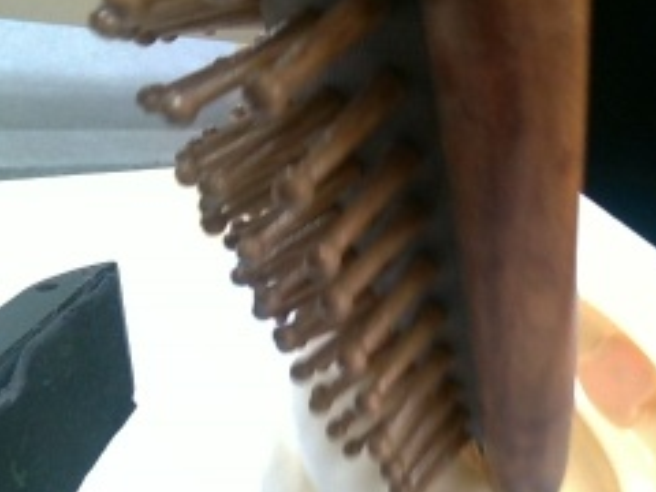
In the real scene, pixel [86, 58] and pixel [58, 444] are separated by 58.6 inches, point to point.
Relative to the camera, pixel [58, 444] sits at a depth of 2.9 inches.
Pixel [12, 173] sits 53.0 inches from the camera.
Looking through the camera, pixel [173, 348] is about 9.2 inches away.
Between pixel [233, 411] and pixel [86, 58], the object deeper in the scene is pixel [86, 58].
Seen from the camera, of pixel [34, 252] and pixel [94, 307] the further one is pixel [34, 252].
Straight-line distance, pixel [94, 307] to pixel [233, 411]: 5.7 inches.
